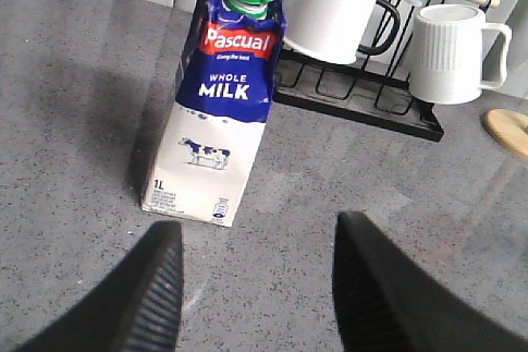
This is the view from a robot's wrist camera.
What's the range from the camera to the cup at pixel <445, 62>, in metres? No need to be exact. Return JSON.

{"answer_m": 0.60}

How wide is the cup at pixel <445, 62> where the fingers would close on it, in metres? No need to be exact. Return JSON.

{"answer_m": 0.11}

